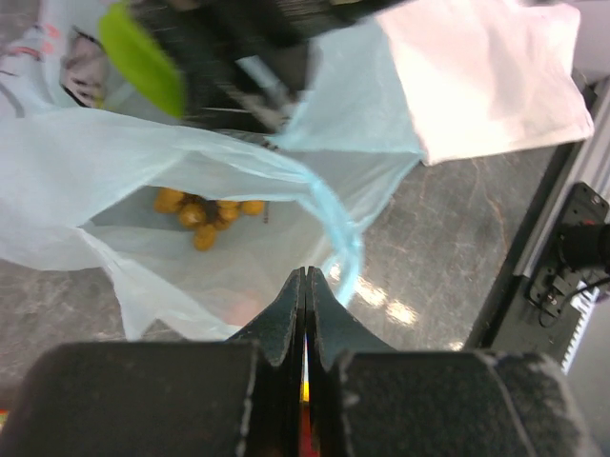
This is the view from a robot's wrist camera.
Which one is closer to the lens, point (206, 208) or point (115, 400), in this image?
point (115, 400)

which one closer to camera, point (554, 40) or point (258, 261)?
point (258, 261)

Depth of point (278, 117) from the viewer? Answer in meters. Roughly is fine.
0.22

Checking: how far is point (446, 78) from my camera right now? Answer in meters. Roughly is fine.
0.48

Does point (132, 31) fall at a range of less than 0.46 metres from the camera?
yes

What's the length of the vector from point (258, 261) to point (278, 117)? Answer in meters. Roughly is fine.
0.20

